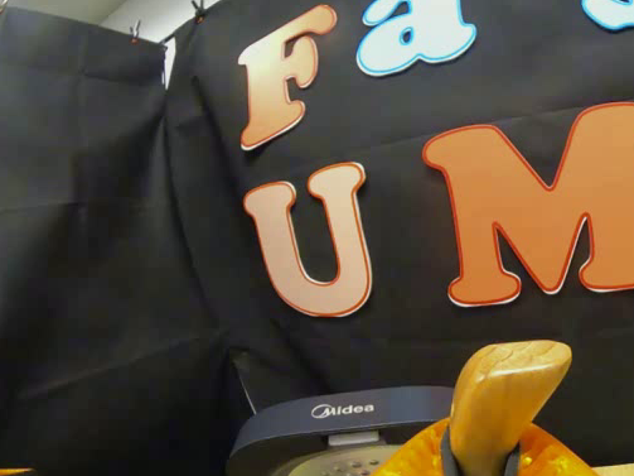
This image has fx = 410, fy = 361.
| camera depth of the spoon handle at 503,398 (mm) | 93 |
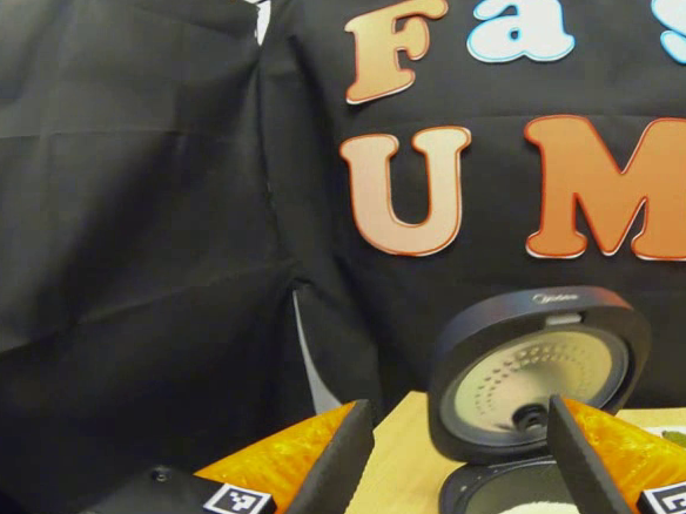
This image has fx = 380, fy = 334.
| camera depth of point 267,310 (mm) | 1017 |
